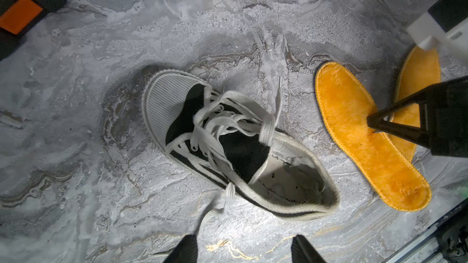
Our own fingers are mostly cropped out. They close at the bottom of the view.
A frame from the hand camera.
- planar fingertip move to the shoe @ 215,132 (centimetres): 3 left, then 3 up
- the shoe @ 215,132 camera distance (centimetres): 16
